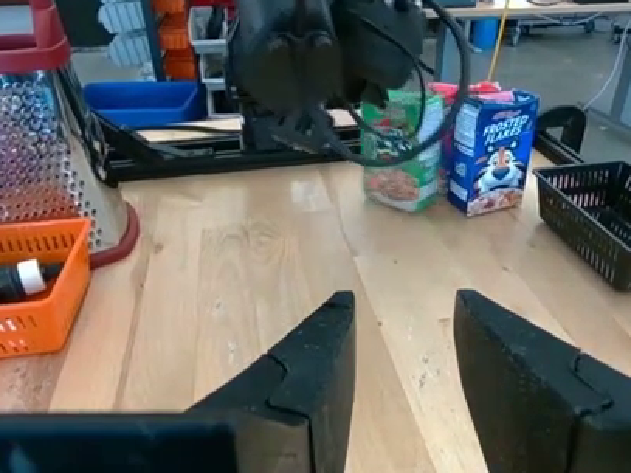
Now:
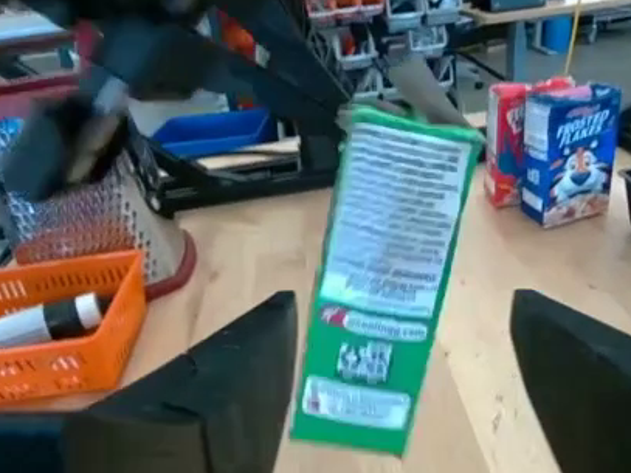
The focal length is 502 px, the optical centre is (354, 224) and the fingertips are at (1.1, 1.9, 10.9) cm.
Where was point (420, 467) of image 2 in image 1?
[360, 414]
